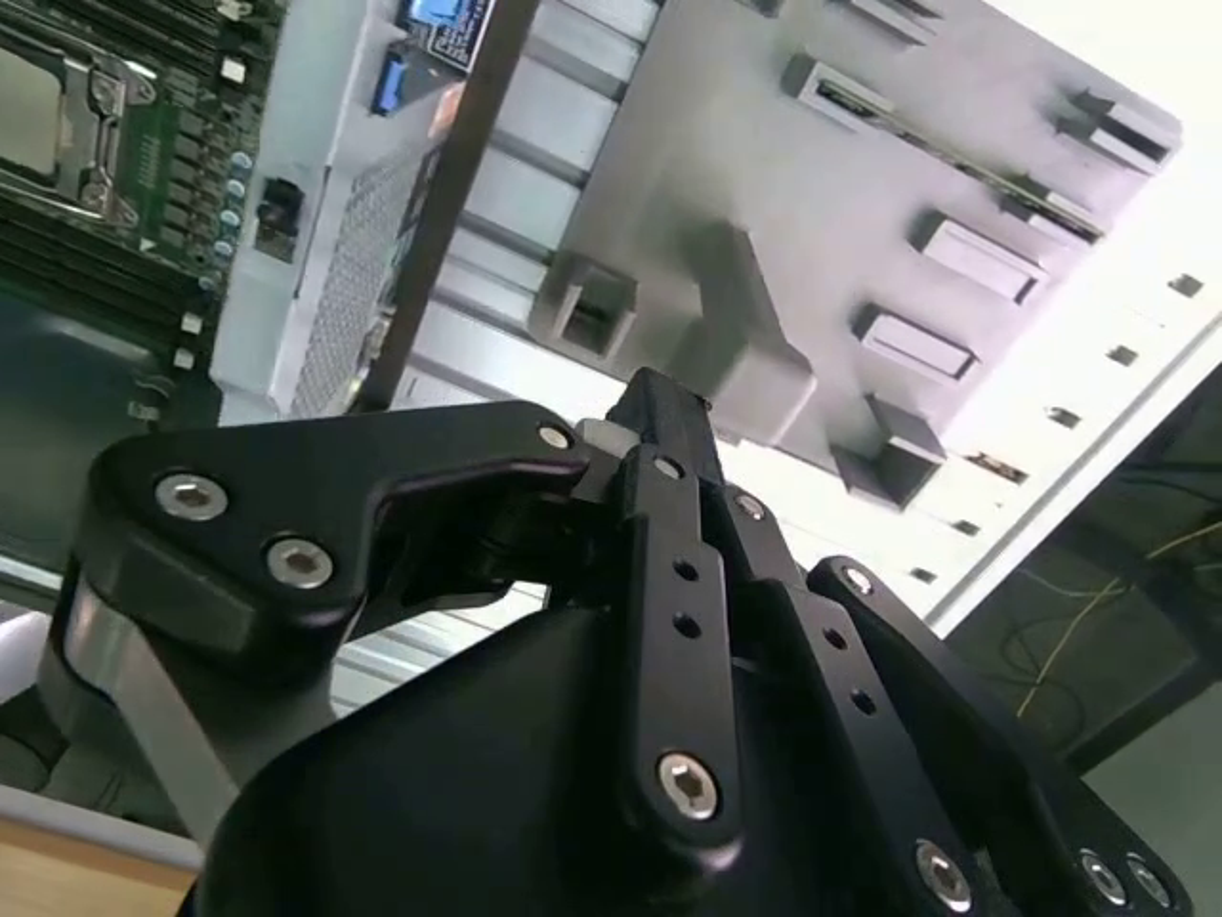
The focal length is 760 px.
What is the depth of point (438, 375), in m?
0.389
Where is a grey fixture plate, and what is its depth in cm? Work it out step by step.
Pixel: (711, 144)
Edge pixels: (620, 111), (1057, 302)
Apparent size = √((1057 − 620)² + (302 − 111)²) = 477 px
Real size ≈ 22.0 cm
Distance = focal length × real size ÷ apparent size = 760 × 22.0 ÷ 477 = 35.1 cm
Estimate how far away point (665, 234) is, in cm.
34.1
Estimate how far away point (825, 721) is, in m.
0.082
